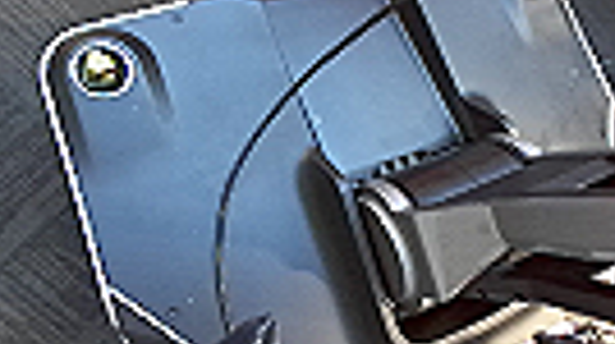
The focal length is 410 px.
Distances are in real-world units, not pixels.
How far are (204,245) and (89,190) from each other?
11.1cm

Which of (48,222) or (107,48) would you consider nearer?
(107,48)

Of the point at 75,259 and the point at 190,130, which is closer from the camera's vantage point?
the point at 190,130

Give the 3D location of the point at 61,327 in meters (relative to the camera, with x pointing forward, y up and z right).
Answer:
(0.597, -0.221, -0.347)

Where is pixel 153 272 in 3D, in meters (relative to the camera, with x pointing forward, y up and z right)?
(0.375, -0.090, -0.137)

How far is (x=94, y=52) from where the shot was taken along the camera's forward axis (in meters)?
0.382

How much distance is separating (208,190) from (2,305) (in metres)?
0.410

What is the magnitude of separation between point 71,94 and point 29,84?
31.2 cm

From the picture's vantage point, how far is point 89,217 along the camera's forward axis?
14.55 inches

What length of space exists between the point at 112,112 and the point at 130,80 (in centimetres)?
3.4

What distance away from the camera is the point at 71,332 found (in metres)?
0.599

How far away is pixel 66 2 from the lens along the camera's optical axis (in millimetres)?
636

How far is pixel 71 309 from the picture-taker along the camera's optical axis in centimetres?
60.4

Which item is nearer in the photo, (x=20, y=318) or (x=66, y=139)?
(x=66, y=139)

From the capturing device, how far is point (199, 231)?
38.6cm

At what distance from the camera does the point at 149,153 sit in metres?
0.386

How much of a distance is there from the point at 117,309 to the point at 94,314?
11.73 inches

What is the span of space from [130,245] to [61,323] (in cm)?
33.0

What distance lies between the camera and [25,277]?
1.951 ft

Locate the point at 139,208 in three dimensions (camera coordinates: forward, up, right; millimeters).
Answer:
(379, -33, -151)

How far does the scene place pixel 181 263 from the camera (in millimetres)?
380
